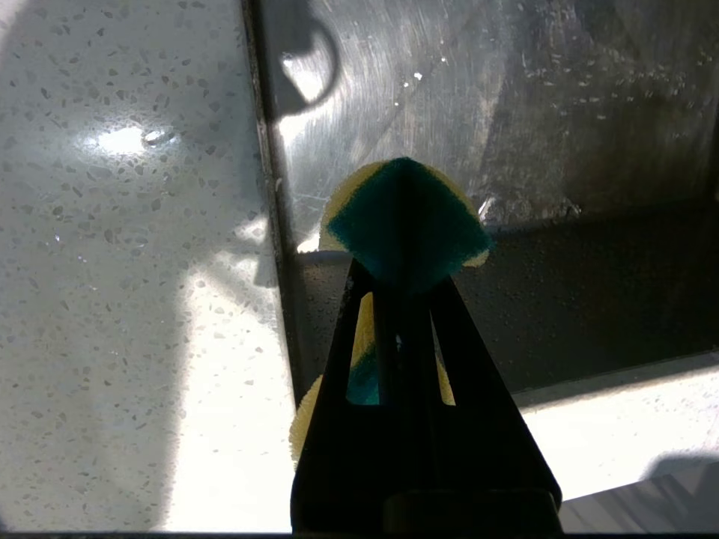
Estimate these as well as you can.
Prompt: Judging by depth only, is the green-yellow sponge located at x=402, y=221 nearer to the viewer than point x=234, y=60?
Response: yep

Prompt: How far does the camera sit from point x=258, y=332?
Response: around 22.2 cm

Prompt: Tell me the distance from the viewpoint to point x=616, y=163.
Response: around 47.9 cm

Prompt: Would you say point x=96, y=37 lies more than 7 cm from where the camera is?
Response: yep

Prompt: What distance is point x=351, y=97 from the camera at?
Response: around 40.0 cm

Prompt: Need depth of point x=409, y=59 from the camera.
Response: around 39.9 cm

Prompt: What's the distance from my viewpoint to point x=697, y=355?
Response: around 33.0 cm

